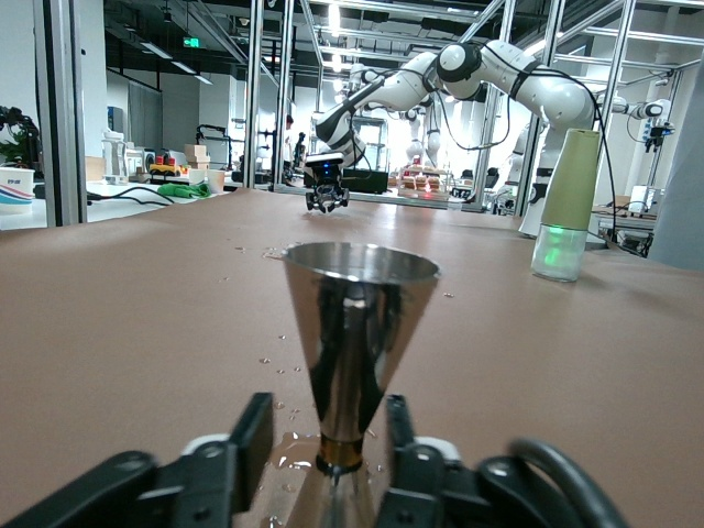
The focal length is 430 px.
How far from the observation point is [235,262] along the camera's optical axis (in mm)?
584

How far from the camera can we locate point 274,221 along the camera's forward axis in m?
1.00

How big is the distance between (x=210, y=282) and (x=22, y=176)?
0.65 meters

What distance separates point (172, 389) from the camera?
0.854 ft

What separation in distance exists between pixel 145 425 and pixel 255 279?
0.30 meters

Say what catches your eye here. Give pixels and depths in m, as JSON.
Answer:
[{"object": "steel jigger", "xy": [354, 330], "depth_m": 0.114}, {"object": "tall pale-green bottle", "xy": [573, 188], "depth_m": 0.644}]

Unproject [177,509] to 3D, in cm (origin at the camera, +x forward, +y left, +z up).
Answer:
(9.4, 4.0, -5.4)

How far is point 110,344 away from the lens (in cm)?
31.2

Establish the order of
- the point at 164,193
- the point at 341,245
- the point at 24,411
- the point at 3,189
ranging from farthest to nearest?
1. the point at 164,193
2. the point at 3,189
3. the point at 24,411
4. the point at 341,245

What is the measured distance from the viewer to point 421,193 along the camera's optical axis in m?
2.66

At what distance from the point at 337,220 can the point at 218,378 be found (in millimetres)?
877

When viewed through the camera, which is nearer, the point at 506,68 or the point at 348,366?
the point at 348,366

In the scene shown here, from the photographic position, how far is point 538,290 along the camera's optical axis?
1.964 feet

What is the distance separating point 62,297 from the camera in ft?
1.29

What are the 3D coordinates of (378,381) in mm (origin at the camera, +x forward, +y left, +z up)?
(123, -7, -32)

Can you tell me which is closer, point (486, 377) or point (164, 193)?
point (486, 377)

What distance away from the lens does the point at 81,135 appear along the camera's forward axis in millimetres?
627

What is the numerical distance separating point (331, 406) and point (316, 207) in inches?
48.05
